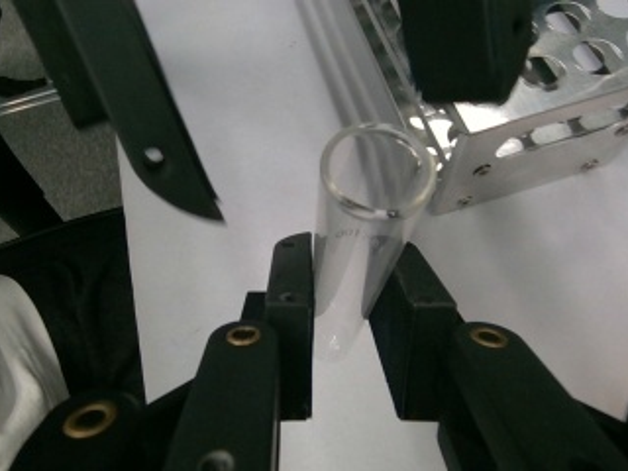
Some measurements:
[request] Checking: how far is point (534, 132) from my camera right now, in cm? Answer in a sentence.
[reply] The z-distance from the camera to point (534, 132) is 19.6cm.
[request] How far would I have to move to get from point (130, 326) to the metal rack at (572, 108) in a straight line, in cm? Answer in a sentence.
[reply] Between point (130, 326) and the metal rack at (572, 108), the distance is 32.3cm.
[request] Next: depth of point (299, 134) minus depth of point (377, 256). Use cm. Answer in a sentence.
[reply] How much farther point (299, 134) is than point (377, 256) from the camera: 19.1cm.
[request] Going by depth from the camera, is point (103, 346) the nearer one relative to the metal rack at (572, 108)?
[reply] No
